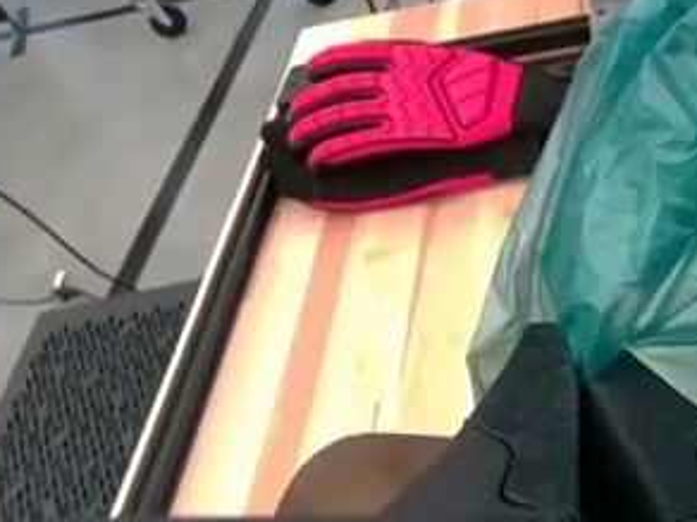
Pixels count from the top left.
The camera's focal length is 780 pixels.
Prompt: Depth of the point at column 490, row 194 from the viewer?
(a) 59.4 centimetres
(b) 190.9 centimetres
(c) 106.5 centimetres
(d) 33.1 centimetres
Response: (a) 59.4 centimetres

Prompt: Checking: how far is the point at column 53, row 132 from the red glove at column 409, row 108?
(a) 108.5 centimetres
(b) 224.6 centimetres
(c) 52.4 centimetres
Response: (b) 224.6 centimetres

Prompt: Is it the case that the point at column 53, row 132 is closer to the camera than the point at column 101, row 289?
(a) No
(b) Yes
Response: (a) No

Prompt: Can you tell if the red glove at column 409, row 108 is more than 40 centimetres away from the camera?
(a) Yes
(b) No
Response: (a) Yes

